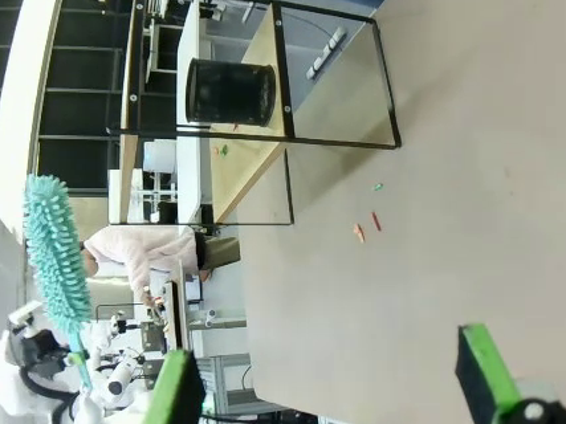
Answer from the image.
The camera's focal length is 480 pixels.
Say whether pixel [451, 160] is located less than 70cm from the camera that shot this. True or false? True
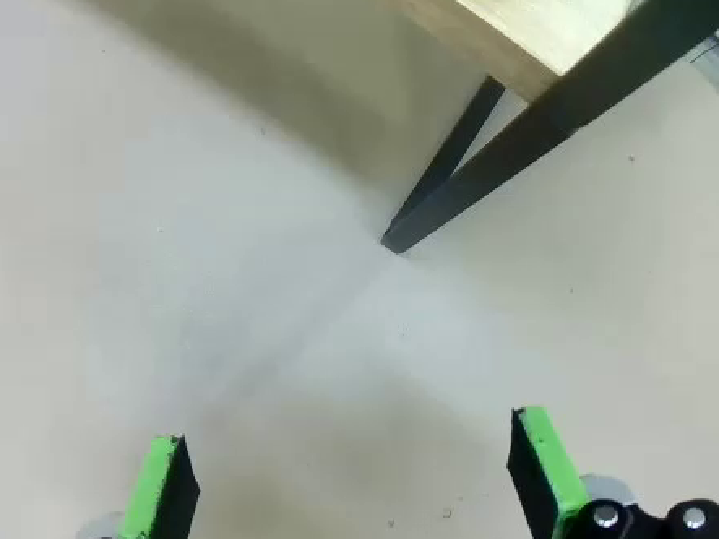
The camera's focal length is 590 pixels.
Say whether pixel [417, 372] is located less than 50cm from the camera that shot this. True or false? True
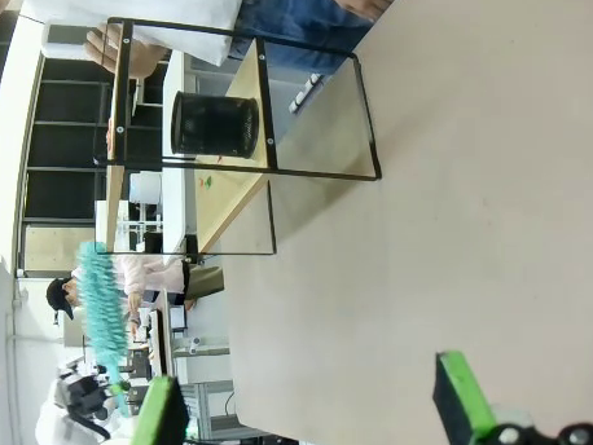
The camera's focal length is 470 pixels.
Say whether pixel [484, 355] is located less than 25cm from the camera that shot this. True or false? False
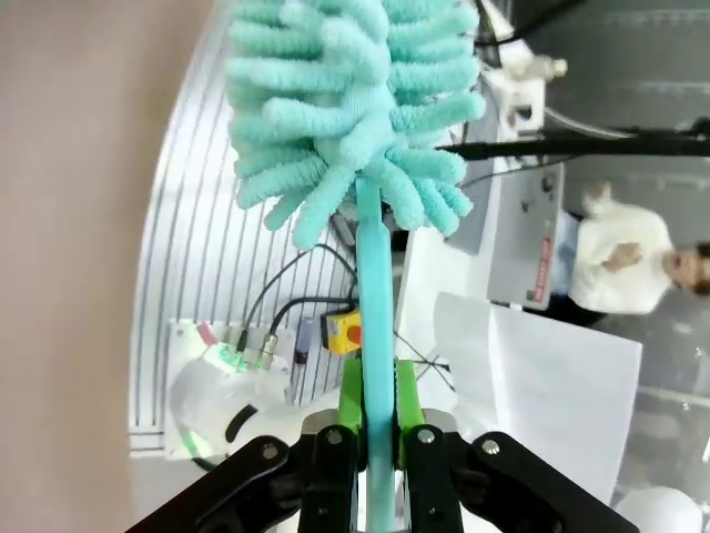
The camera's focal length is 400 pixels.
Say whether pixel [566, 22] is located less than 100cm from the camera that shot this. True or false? False
